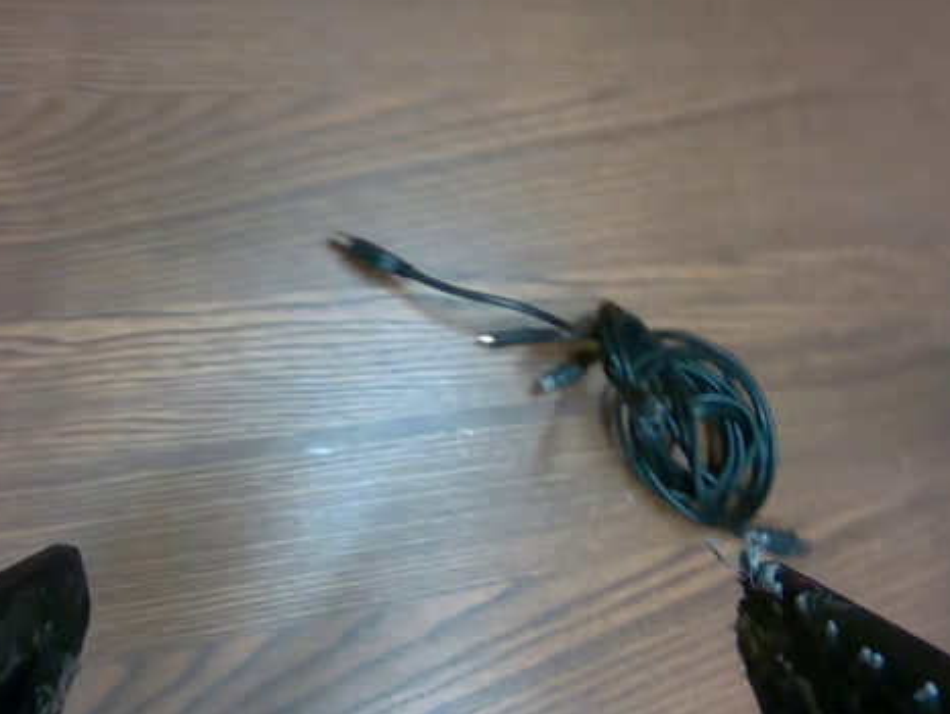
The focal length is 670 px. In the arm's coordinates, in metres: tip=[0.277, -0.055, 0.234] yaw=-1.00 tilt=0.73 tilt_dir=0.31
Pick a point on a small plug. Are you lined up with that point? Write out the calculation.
Small plug: at (363, 249)
Where the gripper would land if lowered vertically: (310, 538)
Error right in the picture ≈ 0.019 m
Error up in the picture ≈ 0.147 m
Picture right, in the arm's axes = (cos(yaw), sin(yaw)) = (cos(-1.00), sin(-1.00)) = (0.540, -0.841)
Picture up, in the arm's axes = (-sin(yaw), cos(yaw)) = (0.841, 0.540)
Move = error right × picture right + error up × picture up = 0.019 × (0.540, -0.841) + 0.147 × (0.841, 0.540) = (0.134, 0.063) m
Goal = tip + move = (0.277, -0.055) + (0.134, 0.063) = (0.411, 0.008) m
Distance to move = √(0.134² + 0.063²) = 0.148 m
Lined up (within 0.02 m)? 0.148 ≥ 0.02, so no
